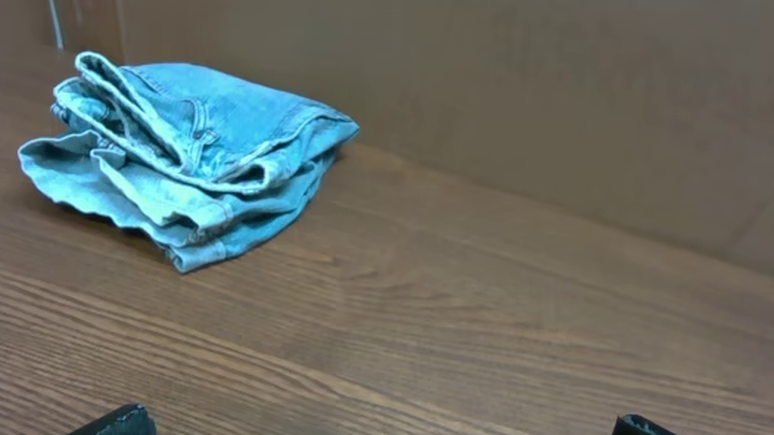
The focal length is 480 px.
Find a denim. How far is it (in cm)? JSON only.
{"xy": [145, 152], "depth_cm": 37.7}
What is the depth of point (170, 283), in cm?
33.6
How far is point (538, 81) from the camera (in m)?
0.528
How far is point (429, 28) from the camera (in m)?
0.515
